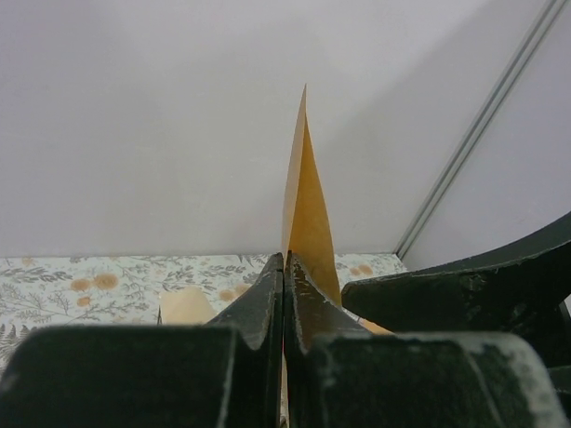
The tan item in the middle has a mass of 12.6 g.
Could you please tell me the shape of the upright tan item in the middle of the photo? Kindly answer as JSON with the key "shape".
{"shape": "tall, narrow and tapering to a point at the top"}
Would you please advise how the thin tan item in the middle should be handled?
Gently, without crushing it.
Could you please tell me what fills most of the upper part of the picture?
It is a plain, light grey wall or panel.
Please tell me the depth of the spot at (307, 202) as seen from the camera. Give it in cm. No need to be exact.
14
Compute the depth of point (413, 269) in camera coordinates. Give it in cm. No need to be exact.
107
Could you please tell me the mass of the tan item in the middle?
The tan item in the middle has a mass of 12.6 g.
between point (424, 103) and point (50, 9) which is further from camera
point (424, 103)
I want to know how far point (179, 299) is from the camera. Give it in cm. No need to be exact.
52
